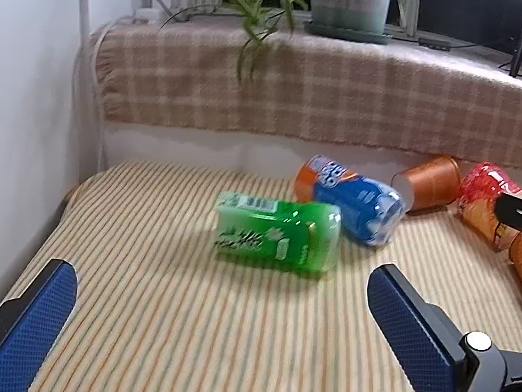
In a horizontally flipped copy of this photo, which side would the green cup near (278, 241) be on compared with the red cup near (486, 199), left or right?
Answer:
right
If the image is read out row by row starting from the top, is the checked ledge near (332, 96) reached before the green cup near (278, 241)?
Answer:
yes
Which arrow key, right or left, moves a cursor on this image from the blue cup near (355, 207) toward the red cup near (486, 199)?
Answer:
right
